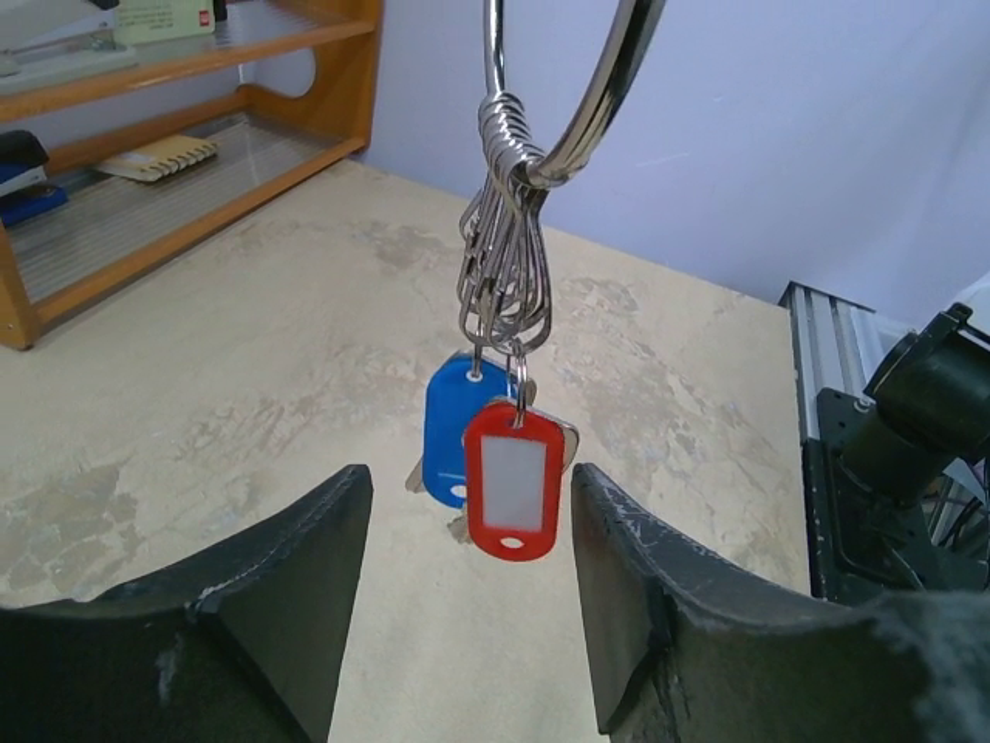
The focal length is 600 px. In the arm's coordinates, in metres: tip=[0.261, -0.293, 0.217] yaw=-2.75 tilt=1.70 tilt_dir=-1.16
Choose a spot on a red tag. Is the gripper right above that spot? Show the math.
Red tag: at (514, 463)
Spot straight below the gripper: (469, 477)
Offset right in the image ≈ 0.009 m
Offset up in the image ≈ -0.005 m, after correcting for the viewing angle (in raw pixels, the point is above the landing spot)
Image right, in the arm's axes = (cos(yaw), sin(yaw)) = (cos(-2.75), sin(-2.75)) = (-0.924, -0.382)
Image up, in the arm's axes = (-sin(yaw), cos(yaw)) = (0.382, -0.924)
Move = offset right × image right + offset up × image up = 0.009 × (-0.924, -0.382) + (-0.005) × (0.382, -0.924) = (-0.010, 0.001) m
New position = tip + move = (0.261, -0.293) + (-0.010, 0.001) = (0.251, -0.292) m
Distance to move = √((-0.010)² + 0.001²) = 0.010 m
Lined up (within 0.02 m)? 0.010 < 0.02, so yes
